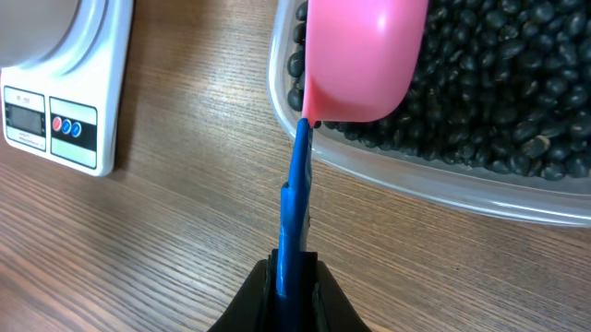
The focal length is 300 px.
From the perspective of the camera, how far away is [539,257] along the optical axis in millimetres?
160

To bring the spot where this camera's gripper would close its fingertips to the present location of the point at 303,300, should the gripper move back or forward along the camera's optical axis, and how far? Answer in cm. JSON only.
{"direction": "back", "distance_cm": 1.8}

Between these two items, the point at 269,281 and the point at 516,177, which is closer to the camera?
the point at 269,281

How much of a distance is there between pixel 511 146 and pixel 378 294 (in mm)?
117

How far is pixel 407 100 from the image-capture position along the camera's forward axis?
151 millimetres

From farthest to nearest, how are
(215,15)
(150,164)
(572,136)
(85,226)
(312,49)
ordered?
(85,226), (150,164), (215,15), (572,136), (312,49)

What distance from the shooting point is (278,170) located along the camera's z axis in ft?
0.705

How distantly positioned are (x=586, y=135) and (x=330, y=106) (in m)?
0.111

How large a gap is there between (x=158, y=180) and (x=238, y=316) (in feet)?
0.733

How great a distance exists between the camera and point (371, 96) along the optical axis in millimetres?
110

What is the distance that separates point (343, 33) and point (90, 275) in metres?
0.329

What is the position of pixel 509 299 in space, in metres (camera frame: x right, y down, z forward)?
(0.122, 0.075, 0.166)

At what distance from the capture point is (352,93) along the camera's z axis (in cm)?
10.9

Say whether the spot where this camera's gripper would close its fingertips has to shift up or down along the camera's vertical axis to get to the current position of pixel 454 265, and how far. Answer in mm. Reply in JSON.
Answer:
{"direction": "down", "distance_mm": 24}

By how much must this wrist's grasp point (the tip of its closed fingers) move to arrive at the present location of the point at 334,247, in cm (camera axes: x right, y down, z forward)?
(2.9, 2.1, 10.7)

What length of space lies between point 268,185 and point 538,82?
0.163 meters

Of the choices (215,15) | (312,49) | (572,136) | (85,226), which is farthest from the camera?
(85,226)

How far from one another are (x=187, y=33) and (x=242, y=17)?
5.1 centimetres

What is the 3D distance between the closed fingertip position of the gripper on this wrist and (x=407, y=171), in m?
0.061

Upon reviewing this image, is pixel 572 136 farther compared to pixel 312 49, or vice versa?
pixel 572 136

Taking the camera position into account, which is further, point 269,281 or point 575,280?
point 575,280

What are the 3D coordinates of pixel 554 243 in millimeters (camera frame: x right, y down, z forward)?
(140, 42, 158)

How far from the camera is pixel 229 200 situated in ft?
0.758

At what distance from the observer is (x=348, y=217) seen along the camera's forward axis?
19.8 cm

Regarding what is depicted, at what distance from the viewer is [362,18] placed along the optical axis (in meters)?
0.099

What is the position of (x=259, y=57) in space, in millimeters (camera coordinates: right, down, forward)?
(-24, -79, 218)

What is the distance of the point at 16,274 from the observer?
342mm
